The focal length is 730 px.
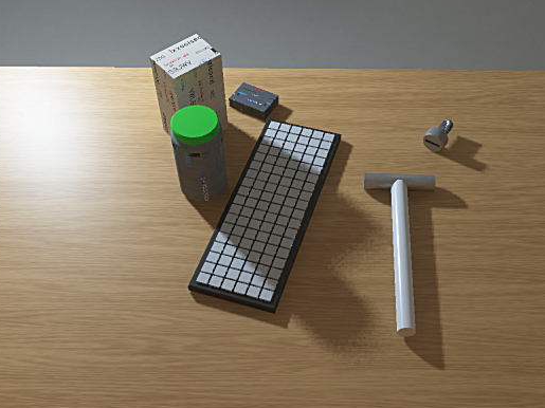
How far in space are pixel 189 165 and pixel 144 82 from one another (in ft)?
1.048

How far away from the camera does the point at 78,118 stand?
1276 millimetres

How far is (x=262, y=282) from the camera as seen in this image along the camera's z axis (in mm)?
1030

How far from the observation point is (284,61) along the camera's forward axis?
254.2 centimetres

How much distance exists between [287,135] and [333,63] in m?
1.374

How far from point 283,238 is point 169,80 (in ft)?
0.972

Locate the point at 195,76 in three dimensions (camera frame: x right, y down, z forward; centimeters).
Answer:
(-11.9, -19.6, 112.5)

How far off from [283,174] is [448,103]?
34.0cm

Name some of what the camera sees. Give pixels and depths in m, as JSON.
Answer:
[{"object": "keyboard", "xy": [267, 217], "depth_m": 1.106}, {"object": "hammer", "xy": [401, 238], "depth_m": 1.064}, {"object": "bolt", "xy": [437, 136], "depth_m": 1.179}, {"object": "box", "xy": [254, 100], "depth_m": 1.266}]

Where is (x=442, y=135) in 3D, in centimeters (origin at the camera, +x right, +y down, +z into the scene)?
(27.6, -11.0, 118.3)

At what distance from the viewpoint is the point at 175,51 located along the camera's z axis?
3.738 feet

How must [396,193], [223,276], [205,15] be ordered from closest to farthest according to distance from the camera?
[223,276]
[396,193]
[205,15]

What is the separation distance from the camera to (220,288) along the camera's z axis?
1030 millimetres

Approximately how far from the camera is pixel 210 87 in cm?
116.1

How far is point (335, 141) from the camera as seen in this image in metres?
1.209

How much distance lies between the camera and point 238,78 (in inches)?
52.51

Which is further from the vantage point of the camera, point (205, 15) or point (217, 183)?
point (205, 15)
